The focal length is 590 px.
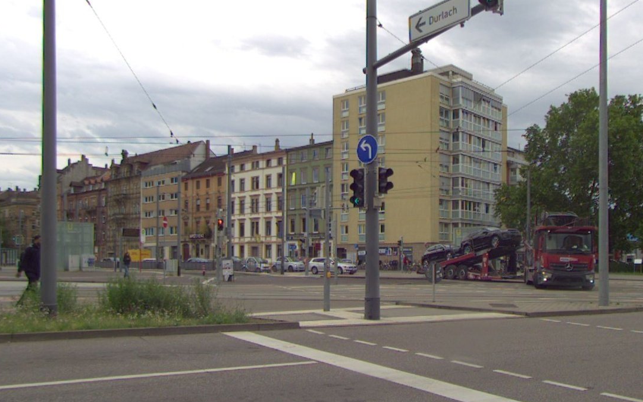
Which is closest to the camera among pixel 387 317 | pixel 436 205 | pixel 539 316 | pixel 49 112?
pixel 49 112

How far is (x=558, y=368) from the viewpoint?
288 inches

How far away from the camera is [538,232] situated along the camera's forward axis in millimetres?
28951

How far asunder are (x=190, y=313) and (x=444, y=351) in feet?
18.0

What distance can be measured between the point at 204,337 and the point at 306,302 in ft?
24.7

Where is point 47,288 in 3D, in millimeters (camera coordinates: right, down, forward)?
(-5067, 1548, 10666)

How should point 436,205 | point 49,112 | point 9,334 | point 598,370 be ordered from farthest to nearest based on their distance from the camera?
point 436,205 > point 49,112 > point 9,334 > point 598,370

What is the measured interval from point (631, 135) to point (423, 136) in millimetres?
22109

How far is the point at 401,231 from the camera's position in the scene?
72.2 meters

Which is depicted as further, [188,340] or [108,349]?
[188,340]

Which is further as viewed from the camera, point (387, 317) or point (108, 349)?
point (387, 317)

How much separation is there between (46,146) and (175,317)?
3.85 m

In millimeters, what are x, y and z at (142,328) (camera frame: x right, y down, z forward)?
(-2966, 2025, 9522)

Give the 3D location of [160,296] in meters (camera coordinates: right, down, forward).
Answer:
(-3.36, 1.90, 12.04)

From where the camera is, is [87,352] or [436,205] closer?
[87,352]

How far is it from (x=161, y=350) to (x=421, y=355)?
11.7 ft

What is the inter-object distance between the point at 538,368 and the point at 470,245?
33.5m

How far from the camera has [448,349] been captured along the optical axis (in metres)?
8.52

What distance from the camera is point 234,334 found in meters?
9.55

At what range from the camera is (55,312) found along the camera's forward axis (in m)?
10.7

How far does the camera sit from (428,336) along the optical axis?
31.7 feet

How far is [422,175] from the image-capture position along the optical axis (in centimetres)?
7083

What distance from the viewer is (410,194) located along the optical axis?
7194 centimetres
